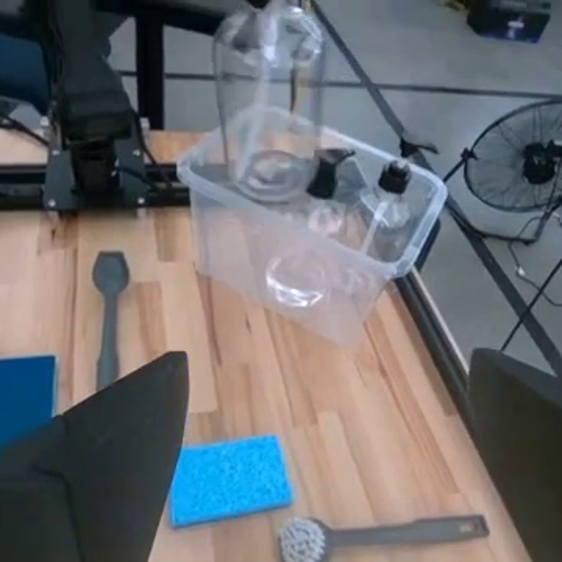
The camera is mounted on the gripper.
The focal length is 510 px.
> From the camera's view, to which side is the handle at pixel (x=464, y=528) displaced from the gripper, left or right?
right
> An arrow drawn on the photo from the handle to the blue sponge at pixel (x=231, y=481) points which way horizontally, left or right?
left
